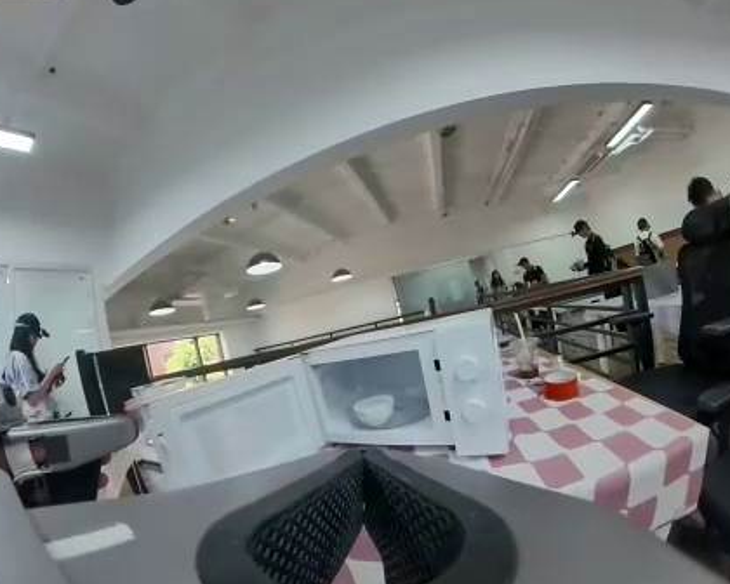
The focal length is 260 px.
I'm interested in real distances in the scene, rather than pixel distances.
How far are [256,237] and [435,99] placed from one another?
14.732 feet

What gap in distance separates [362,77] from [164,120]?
6.482 ft

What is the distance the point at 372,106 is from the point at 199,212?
58.30 inches

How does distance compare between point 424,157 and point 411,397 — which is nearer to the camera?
point 411,397

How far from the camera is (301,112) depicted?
1.585 metres

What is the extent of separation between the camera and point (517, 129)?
335.1 cm

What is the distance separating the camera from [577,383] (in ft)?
1.712

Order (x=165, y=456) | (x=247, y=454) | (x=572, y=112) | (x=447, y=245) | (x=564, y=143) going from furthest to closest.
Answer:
(x=447, y=245) > (x=564, y=143) > (x=572, y=112) > (x=247, y=454) > (x=165, y=456)

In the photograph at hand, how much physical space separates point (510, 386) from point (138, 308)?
6.634 metres

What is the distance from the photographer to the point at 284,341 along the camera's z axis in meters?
5.818

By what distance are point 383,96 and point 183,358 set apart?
615.3 cm

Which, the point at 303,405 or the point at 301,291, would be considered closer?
the point at 303,405

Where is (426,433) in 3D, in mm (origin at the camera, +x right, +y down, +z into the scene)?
(127, 289, 484)

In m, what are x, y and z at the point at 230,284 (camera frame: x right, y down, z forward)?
(-3.059, -0.210, 5.594)

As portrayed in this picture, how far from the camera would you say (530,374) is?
71.8 cm

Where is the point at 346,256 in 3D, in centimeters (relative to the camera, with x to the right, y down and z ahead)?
(-40.4, -79.5, 580.5)

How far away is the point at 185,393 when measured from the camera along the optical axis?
37.1cm

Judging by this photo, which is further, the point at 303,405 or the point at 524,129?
the point at 524,129

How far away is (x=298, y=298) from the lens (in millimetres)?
5867

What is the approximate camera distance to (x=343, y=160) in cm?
166.7

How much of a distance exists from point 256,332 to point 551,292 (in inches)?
231.23

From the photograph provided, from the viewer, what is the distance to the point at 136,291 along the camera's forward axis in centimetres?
467.6

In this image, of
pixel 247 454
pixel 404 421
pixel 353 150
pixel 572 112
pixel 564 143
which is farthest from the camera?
pixel 564 143
